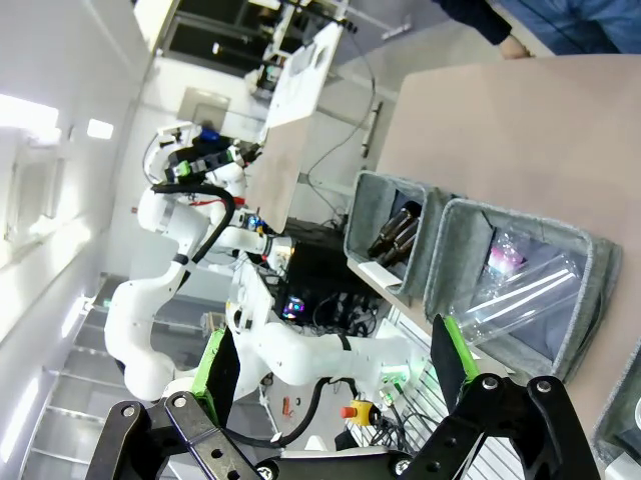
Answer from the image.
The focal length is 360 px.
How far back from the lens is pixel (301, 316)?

255.1 cm

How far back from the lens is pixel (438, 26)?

217.2 cm

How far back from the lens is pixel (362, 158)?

293.5 cm

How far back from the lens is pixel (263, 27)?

459.4 cm

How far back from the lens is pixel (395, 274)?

84.7 cm

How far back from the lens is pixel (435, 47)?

218.1 cm

